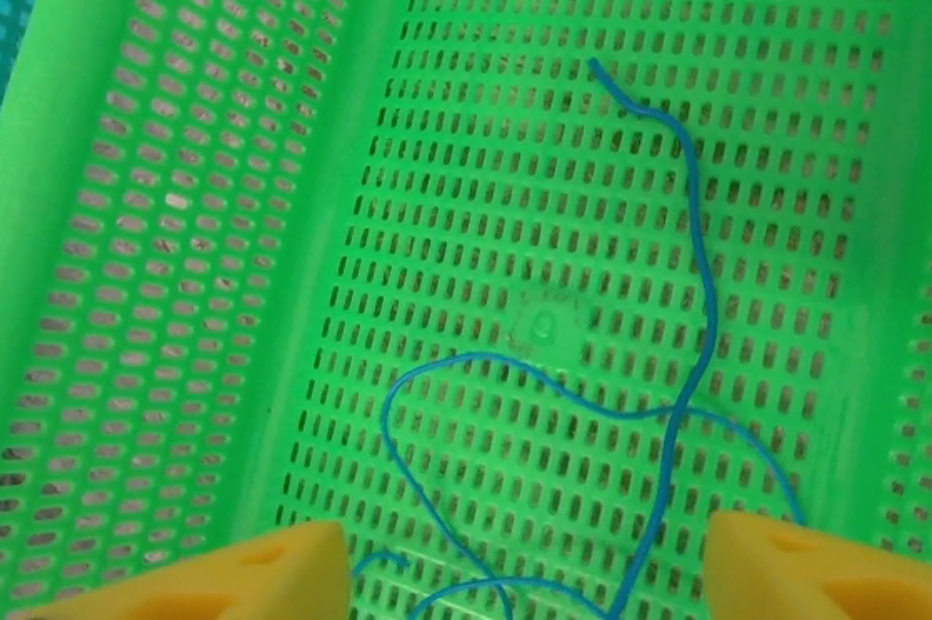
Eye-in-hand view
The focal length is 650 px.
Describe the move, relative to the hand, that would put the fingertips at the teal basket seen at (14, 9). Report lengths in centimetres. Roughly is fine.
21cm left, 7cm up, 23cm forward

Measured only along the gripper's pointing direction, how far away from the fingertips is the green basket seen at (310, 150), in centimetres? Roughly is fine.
17cm

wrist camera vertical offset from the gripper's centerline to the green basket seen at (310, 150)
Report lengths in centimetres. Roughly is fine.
2cm up

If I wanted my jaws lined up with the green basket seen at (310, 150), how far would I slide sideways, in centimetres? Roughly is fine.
8cm left

